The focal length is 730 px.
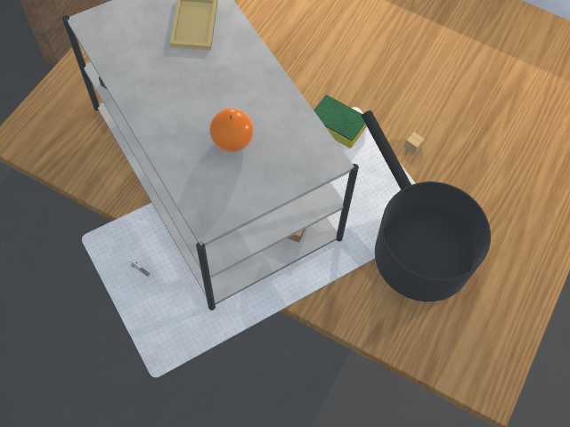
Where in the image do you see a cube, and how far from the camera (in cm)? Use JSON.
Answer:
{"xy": [414, 142], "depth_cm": 149.9}

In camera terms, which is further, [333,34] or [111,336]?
[111,336]

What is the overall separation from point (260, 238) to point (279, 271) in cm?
14.6

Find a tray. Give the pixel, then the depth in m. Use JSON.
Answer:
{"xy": [193, 24], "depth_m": 1.302}

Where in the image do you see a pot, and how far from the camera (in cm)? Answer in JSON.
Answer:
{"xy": [427, 233], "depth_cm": 142.9}

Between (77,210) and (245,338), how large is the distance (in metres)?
0.667

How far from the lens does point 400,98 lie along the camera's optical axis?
158.4 centimetres

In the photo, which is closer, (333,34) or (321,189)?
(321,189)

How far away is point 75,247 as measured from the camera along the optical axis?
7.267 ft

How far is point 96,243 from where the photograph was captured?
4.613ft

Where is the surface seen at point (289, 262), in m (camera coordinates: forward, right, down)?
(1.387, 0.009, 0.094)

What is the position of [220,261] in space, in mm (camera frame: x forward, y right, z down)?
(1241, -110, 82)

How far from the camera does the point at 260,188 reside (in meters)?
1.158

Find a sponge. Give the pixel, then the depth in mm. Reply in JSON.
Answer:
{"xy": [340, 120], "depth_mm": 1508}

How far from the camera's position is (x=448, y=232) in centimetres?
143.1

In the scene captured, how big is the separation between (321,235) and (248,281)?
17.2 cm

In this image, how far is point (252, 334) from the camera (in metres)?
2.105

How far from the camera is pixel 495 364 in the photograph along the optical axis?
131.8 cm

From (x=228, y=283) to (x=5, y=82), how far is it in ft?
4.948

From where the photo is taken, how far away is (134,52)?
1.273 meters

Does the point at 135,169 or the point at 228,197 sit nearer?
the point at 228,197
